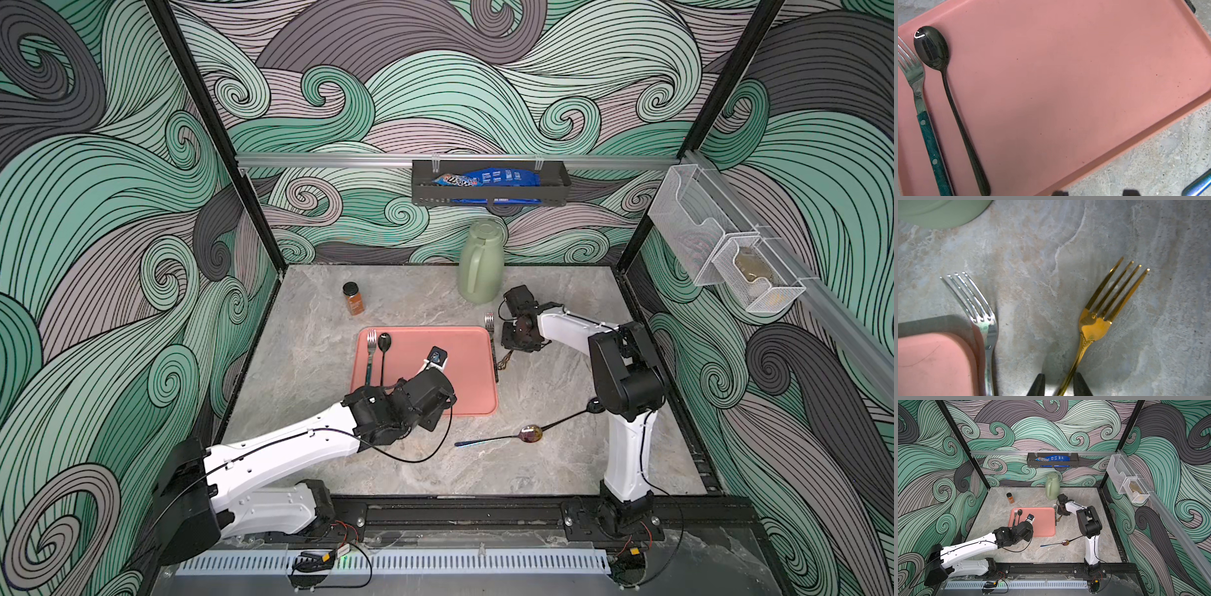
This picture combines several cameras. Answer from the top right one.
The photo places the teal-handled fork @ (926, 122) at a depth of 291 mm.
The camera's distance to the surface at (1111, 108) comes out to 245 mm.
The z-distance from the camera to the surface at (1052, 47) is 276 mm.
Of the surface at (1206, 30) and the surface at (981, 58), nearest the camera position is the surface at (1206, 30).
